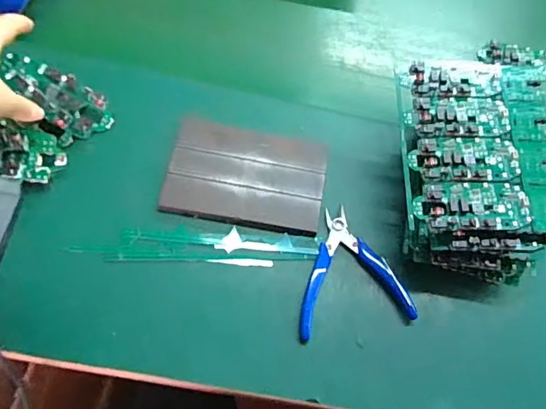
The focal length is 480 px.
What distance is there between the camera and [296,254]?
1.483 feet

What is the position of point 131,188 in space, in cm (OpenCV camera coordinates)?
(-13.1, -1.4, 47.6)

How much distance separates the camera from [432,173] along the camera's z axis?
0.412 metres

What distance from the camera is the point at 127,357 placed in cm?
41.6

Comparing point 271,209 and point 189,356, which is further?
point 271,209

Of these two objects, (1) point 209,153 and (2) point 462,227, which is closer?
(2) point 462,227

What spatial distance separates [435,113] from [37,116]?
0.360 m

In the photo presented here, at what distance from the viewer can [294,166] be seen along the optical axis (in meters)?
0.484

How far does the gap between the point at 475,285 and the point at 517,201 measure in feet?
0.314

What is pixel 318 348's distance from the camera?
0.416m

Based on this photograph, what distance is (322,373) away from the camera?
1.336 ft

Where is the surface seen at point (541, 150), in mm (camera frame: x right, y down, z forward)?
(249, -51, 425)

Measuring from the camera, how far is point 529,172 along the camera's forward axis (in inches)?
16.35

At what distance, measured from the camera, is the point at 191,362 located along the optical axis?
417mm

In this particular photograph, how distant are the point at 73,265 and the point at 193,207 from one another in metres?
0.112

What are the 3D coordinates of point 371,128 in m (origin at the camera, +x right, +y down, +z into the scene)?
(0.108, -0.082, 0.519)

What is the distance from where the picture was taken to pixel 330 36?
61.9cm

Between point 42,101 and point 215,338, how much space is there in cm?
27.4

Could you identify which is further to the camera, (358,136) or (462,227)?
(358,136)

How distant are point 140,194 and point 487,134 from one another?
12.98 inches

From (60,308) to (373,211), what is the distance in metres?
0.294

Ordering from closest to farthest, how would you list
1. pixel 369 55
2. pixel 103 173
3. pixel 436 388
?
pixel 436 388 → pixel 103 173 → pixel 369 55

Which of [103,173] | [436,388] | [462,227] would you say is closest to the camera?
[462,227]
